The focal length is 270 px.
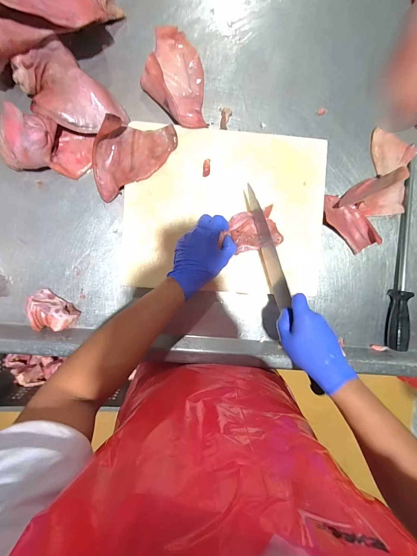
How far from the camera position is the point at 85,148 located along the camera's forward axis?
1.637 feet

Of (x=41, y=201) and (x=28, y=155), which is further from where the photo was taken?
(x=41, y=201)

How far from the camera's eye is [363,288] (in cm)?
54.8

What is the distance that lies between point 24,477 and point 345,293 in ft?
1.82

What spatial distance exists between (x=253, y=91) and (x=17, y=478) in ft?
2.14

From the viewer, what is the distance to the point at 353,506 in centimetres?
18.9

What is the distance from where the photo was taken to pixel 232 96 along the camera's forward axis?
20.27 inches

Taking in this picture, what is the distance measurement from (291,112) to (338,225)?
24.3 cm

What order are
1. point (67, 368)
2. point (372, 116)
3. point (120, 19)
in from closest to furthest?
1. point (67, 368)
2. point (120, 19)
3. point (372, 116)

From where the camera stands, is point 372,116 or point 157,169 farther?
point 372,116

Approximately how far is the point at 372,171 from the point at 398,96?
6.11 inches

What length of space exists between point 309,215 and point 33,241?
52.6 cm

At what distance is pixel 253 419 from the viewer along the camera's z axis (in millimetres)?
279

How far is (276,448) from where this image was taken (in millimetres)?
234

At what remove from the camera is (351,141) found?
21.16 inches

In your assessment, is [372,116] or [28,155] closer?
[28,155]

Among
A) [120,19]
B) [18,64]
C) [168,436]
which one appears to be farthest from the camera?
[120,19]

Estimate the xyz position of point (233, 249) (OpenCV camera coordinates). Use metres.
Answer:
(0.044, -0.051, 0.472)

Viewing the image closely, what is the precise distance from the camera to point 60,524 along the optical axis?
157mm

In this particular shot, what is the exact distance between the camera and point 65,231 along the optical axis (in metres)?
0.51

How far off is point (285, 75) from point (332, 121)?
13.0cm

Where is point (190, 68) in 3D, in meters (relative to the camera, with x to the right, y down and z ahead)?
(-0.034, -0.389, 0.496)

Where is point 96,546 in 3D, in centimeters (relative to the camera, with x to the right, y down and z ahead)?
(-6.3, 15.1, 15.0)
